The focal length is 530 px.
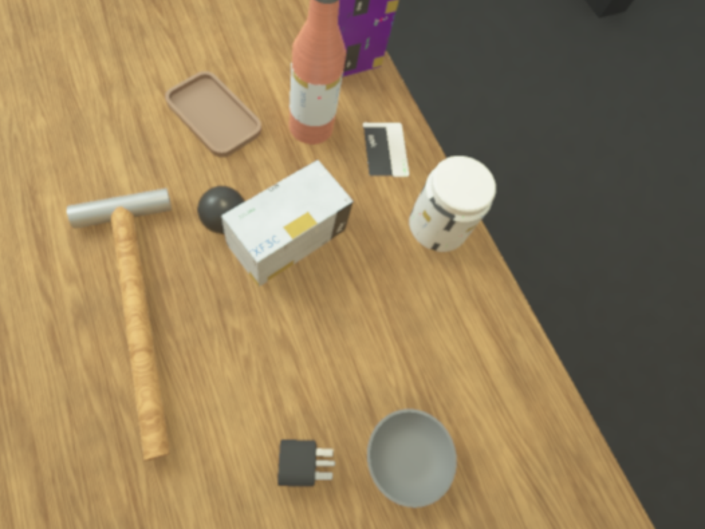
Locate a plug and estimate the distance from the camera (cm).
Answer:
(302, 462), 51.9 cm

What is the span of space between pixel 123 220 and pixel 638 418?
1.376 meters

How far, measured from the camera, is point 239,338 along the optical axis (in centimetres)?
58.9

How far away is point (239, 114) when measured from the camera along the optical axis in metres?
0.700

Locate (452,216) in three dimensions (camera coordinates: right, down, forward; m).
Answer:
(0.109, -0.053, 0.583)

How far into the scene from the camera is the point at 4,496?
19.75 inches

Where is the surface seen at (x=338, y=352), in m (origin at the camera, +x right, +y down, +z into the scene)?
(-0.016, 0.099, 0.598)

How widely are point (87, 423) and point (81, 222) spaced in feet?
0.722

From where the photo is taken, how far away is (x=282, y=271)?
24.55 inches

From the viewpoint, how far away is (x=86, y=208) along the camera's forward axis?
595 millimetres

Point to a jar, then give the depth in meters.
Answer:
(452, 204), 0.568 meters

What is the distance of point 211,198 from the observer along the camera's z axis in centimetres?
58.9

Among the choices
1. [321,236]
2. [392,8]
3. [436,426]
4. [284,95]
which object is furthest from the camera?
[284,95]

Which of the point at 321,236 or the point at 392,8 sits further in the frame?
the point at 392,8

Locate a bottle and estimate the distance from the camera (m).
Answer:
(318, 62), 0.568 m

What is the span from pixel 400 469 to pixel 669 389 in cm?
121.9

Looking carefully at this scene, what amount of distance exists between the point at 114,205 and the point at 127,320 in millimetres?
139

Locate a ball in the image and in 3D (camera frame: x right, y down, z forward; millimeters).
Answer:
[217,206], at (-150, -64, 587)

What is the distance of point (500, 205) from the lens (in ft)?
5.312

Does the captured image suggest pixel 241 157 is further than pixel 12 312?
Yes

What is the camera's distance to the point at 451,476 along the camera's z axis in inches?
21.45
